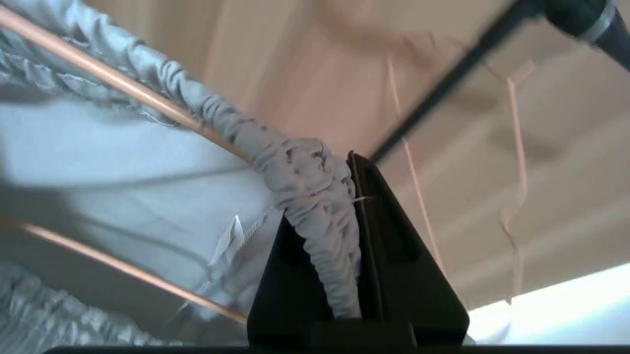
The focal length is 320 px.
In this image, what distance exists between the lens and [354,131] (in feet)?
2.185

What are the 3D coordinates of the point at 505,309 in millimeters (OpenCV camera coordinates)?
(603, 414, 993)

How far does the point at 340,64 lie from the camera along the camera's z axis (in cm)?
56.6

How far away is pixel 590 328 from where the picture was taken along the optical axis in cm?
80.4

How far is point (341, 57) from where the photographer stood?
1.824 feet

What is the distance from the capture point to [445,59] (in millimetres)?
534

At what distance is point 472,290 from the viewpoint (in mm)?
1108

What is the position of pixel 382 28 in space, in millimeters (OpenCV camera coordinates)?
(110, -238, 505)

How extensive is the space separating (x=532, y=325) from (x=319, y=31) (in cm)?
100.2

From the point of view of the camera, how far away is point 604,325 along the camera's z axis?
0.784 m

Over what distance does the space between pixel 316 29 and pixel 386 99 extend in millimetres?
182

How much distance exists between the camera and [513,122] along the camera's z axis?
0.656m

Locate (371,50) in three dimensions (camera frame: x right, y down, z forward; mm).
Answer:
(98, -214, 537)

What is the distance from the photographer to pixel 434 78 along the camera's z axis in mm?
564
